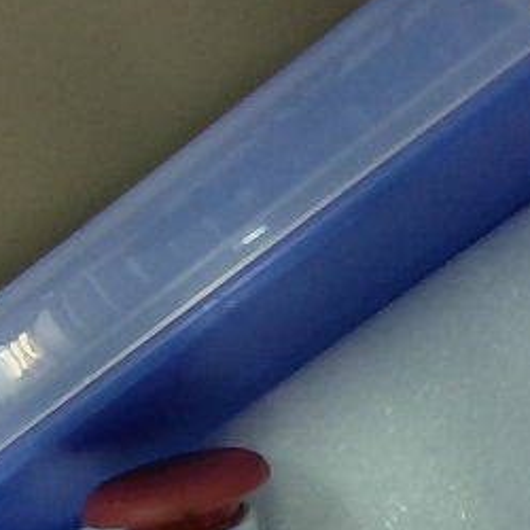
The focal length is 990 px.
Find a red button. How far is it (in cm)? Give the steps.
Pixel: (181, 499)
Edges: (83, 523), (269, 477)
Size in pixels = sqrt((269 - 83)^2 + (523 - 477)^2) = 192 px
Physical size: about 3.6 cm
Distance = focal length * physical size / size in pixels = 990 * 3.6 / 192 = 18.6 cm
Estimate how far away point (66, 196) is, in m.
0.24
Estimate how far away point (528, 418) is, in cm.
21.3
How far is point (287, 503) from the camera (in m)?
0.22
